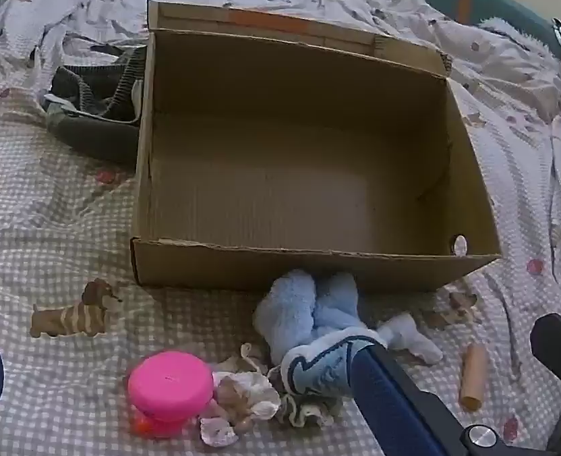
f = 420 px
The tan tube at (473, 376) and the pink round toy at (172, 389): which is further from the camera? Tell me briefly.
The tan tube is the farther one.

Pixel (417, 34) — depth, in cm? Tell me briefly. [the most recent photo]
Depth: 100.1 cm.

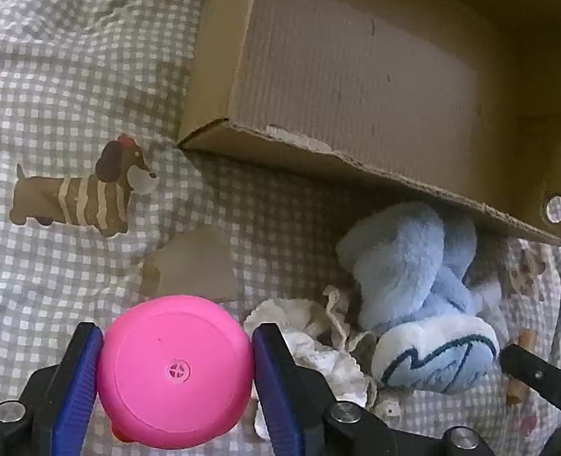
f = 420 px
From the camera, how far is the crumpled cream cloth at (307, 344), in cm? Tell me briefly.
Around 17.2 cm.

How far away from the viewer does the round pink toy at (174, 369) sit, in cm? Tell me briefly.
Roughly 10.5 cm.

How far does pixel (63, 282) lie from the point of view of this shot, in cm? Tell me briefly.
Somewhere near 16.0 cm.

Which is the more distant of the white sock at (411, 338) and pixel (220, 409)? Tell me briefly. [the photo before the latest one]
The more distant is the white sock at (411, 338).

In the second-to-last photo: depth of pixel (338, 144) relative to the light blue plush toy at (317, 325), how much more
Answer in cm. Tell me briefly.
Depth difference is 16.8 cm.

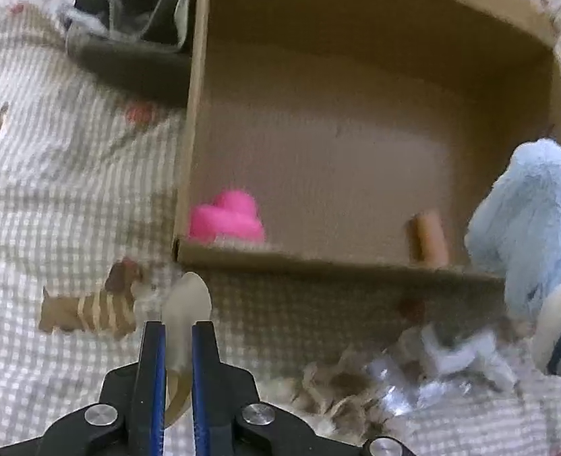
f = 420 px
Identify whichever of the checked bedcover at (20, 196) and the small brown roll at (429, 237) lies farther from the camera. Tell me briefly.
The small brown roll is more distant.

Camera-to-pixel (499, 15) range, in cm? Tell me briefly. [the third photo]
I'd say 25.0 cm.

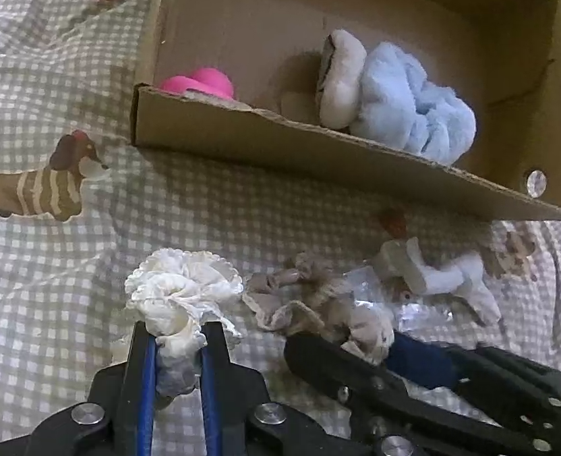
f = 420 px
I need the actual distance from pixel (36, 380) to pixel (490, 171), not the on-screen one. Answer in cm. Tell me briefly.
Close to 33.9 cm.

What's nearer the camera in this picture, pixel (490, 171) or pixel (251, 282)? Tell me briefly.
The nearer one is pixel (251, 282).

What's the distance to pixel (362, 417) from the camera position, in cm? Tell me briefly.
It's roughly 12.1 cm from the lens.

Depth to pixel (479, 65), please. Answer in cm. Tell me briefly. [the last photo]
Approximately 32.0 cm.

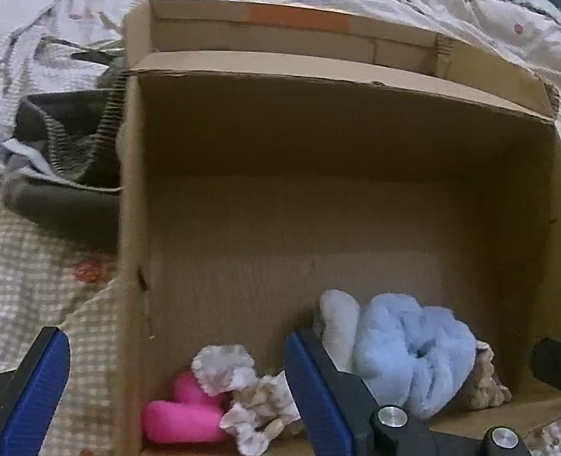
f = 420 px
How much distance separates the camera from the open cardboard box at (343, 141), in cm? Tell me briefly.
The open cardboard box at (343, 141) sits about 25.6 cm away.

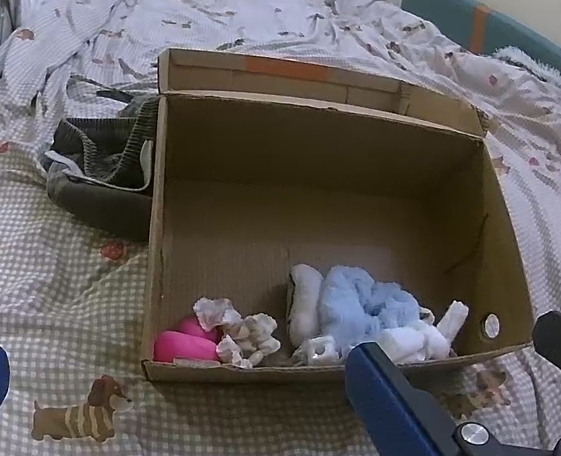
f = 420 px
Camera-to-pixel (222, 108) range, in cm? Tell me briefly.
Depth: 28.9 cm.

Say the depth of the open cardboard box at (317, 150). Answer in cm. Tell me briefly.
Roughly 34.3 cm.

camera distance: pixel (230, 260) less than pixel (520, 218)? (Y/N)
Y.

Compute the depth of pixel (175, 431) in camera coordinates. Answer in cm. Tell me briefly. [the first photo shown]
That's 20.6 cm.

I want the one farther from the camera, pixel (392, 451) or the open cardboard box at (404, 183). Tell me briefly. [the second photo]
The open cardboard box at (404, 183), I'd say.

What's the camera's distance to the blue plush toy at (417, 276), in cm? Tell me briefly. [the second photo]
17.1 cm or so.

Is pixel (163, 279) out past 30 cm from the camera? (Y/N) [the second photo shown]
N.

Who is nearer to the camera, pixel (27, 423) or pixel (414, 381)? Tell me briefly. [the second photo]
Pixel (27, 423), I think.

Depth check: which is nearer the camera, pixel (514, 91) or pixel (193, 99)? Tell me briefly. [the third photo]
Pixel (193, 99) is closest.

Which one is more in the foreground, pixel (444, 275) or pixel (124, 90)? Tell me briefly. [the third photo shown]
That's pixel (444, 275).

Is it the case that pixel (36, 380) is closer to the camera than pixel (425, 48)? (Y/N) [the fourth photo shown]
Y.

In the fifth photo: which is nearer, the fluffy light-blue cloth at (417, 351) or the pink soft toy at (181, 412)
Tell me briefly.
The nearer one is the pink soft toy.

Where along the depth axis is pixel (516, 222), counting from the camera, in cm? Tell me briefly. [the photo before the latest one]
Pixel (516, 222) sits about 29.2 cm away.

